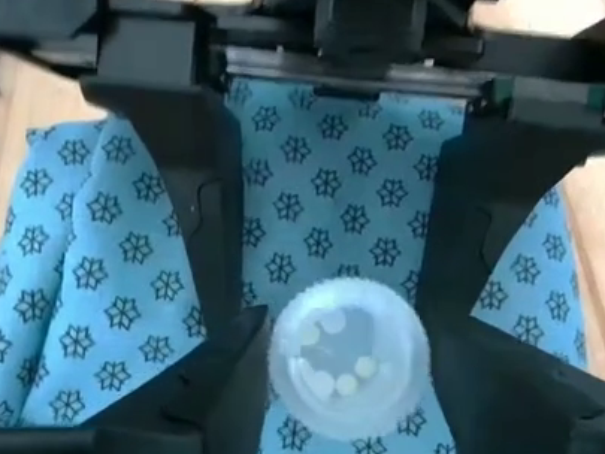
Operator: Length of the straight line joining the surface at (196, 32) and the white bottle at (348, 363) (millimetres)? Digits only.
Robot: 83
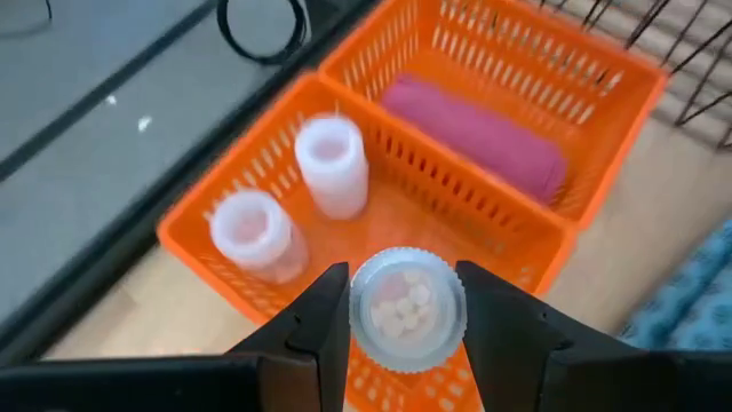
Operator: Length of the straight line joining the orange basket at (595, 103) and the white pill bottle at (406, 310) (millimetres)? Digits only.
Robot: 203
